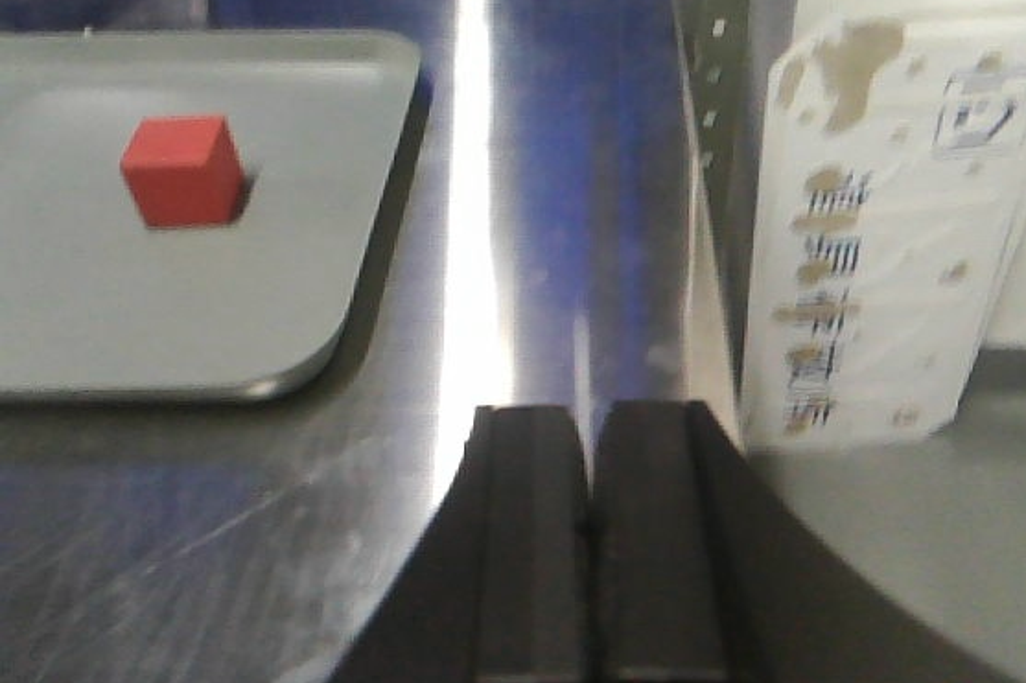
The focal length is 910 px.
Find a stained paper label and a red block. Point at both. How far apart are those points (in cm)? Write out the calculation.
Stained paper label: at (894, 231), depth ≈ 95.6 cm
Red block: at (181, 168), depth ≈ 36.9 cm
Difference across the image ≈ 48.3 cm
Depth difference = 95.6 - 36.9 = 58.7 cm
Total distance = √(difference across the image² + depth difference²) = √(48.3² + 58.7²) = 76.0 cm
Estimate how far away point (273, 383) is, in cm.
31.2
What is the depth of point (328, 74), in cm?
48.5
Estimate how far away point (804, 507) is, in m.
1.073
